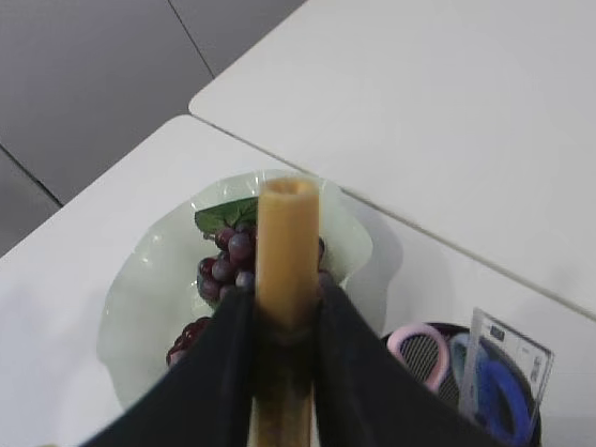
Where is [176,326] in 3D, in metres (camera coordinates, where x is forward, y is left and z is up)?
(0.449, 0.103, -0.087)

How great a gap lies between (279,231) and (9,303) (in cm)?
57.7

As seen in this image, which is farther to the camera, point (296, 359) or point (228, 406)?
point (296, 359)

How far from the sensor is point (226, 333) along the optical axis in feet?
0.314

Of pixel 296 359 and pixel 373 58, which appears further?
pixel 373 58

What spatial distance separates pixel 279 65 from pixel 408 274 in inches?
15.70

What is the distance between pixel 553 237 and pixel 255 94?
0.415m

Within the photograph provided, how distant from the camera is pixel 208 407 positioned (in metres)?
0.074

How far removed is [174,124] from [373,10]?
310 millimetres

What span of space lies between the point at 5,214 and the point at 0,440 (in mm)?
636

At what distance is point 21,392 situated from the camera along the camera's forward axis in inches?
18.94

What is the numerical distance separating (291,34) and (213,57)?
1.498ft

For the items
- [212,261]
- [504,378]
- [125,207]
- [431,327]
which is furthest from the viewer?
[125,207]

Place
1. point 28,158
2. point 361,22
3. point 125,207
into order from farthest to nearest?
1. point 28,158
2. point 361,22
3. point 125,207

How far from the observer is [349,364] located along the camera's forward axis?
0.283ft

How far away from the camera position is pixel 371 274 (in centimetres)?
42.0

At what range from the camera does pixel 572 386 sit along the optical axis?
31.3 centimetres

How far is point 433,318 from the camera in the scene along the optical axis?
1.233 ft

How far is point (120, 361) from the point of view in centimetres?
39.4

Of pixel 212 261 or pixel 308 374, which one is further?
pixel 212 261

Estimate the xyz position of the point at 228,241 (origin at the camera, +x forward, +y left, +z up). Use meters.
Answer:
(0.407, 0.054, -0.014)

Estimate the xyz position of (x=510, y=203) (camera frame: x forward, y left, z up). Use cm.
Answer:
(41.2, -16.5, 1.6)

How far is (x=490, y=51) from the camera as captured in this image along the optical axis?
543 millimetres
